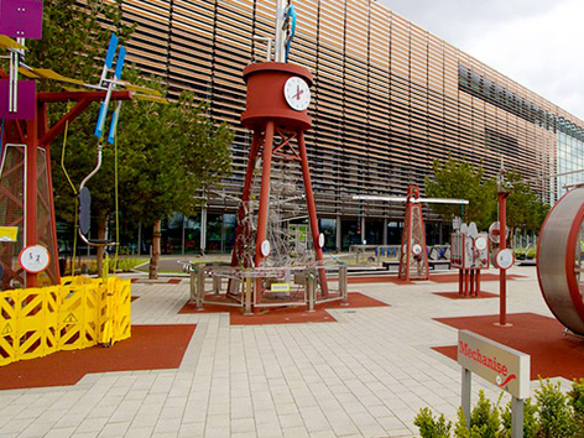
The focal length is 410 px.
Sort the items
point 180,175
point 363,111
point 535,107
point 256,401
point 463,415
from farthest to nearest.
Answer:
point 535,107 → point 363,111 → point 180,175 → point 256,401 → point 463,415

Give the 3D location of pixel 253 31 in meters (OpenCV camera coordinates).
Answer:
(-3.22, -15.59, 34.13)

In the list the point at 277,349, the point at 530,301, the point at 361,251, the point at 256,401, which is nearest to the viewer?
the point at 256,401

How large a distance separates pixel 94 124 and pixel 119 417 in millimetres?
11255

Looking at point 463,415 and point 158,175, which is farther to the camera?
point 158,175

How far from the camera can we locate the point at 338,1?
125 feet

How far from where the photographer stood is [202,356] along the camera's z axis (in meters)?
7.73

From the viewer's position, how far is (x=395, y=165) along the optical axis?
1687 inches

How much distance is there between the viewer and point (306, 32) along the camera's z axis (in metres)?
35.9

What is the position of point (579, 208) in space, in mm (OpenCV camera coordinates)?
(5785, -211, 8055)

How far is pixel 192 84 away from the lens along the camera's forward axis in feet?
103

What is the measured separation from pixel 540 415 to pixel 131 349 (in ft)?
23.0

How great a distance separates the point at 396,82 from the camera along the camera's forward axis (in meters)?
43.3

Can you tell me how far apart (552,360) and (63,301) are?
9.46 m

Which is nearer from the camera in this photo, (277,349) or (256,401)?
(256,401)

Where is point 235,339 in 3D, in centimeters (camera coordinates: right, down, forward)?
(-124, 268, 906)

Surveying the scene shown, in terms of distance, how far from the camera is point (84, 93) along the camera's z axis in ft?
29.6

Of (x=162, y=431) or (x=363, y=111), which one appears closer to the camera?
(x=162, y=431)

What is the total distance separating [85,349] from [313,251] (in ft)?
25.8

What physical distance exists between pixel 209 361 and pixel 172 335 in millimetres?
2225

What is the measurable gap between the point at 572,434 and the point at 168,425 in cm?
443

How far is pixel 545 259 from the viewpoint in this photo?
8.40 meters

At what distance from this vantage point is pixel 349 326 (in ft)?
34.5
